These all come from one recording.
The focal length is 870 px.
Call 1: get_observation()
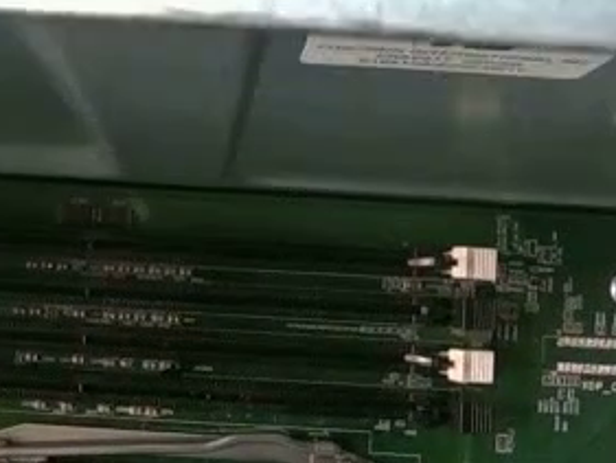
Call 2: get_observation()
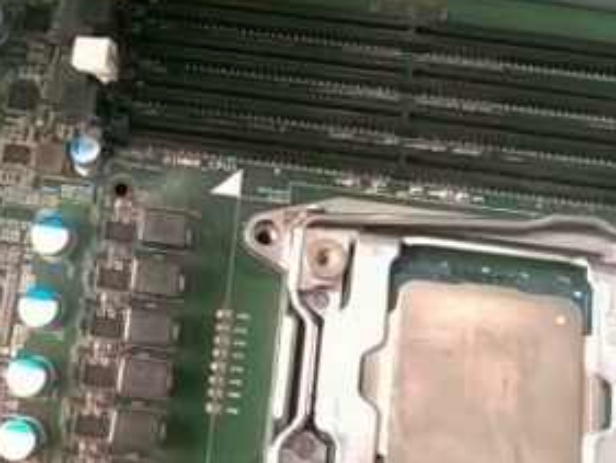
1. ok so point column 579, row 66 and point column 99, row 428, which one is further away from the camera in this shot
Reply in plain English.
Probably point column 579, row 66.
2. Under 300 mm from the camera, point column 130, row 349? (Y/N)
Y.
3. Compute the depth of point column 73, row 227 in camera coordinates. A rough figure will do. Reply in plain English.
Close to 181 mm.
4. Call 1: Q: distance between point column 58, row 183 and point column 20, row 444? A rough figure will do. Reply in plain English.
About 56 mm, straight-line.
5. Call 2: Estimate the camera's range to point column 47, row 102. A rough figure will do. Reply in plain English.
186 mm or so.
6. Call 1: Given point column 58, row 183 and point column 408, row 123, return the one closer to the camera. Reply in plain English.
Point column 408, row 123 is closer to the camera.
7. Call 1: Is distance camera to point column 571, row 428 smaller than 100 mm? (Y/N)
N.
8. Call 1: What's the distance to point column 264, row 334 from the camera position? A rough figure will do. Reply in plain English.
Approximately 190 mm.
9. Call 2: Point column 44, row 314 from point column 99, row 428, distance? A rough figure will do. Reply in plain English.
Roughly 26 mm.
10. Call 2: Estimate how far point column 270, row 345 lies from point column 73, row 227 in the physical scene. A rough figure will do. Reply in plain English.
roughly 49 mm
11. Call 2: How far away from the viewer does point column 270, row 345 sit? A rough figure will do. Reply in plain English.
Around 183 mm.
